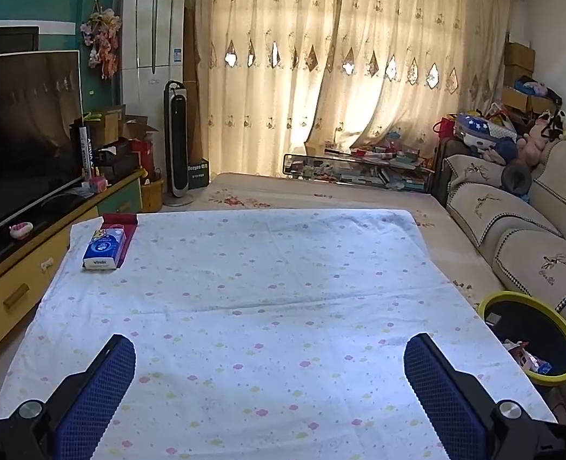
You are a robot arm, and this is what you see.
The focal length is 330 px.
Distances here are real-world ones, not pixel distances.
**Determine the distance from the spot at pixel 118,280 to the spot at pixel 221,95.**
Approximately 2.70 meters

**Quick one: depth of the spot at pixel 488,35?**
Approximately 2.24 meters

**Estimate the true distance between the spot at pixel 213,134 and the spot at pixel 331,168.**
Approximately 1.11 meters

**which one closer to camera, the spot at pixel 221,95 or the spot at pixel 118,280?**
The spot at pixel 118,280

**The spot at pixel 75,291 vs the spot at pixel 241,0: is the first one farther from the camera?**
No

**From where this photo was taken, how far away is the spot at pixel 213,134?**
Approximately 2.92 meters

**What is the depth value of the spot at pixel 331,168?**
Approximately 2.75 meters

